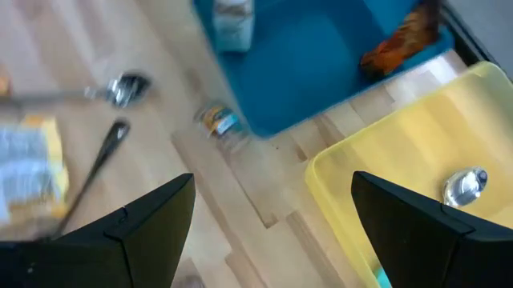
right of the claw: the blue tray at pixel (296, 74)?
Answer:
yep
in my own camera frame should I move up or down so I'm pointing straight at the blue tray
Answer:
To point straight at the blue tray, the robot's hand shifts in its camera picture up.
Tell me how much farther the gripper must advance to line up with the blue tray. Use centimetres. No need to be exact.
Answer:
Along where the gripper points, the separation between its tips and the blue tray is 26 centimetres.
